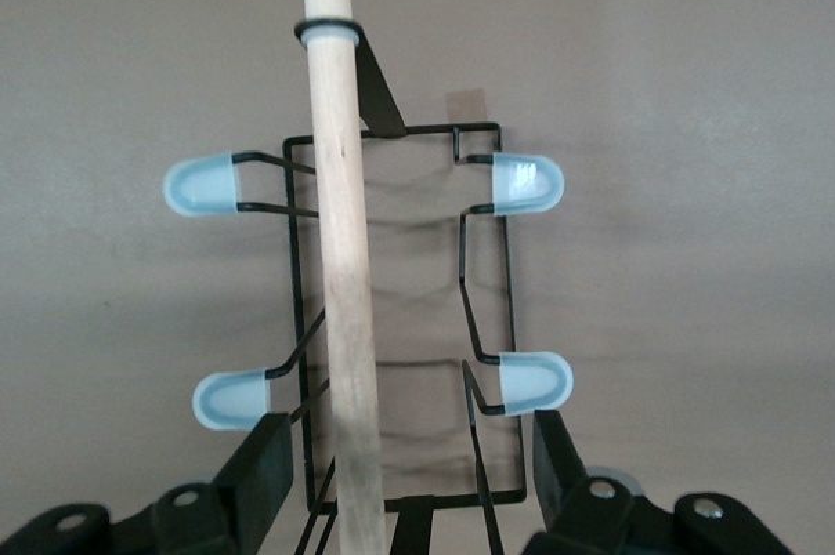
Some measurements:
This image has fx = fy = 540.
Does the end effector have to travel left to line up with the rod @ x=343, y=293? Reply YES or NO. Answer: YES
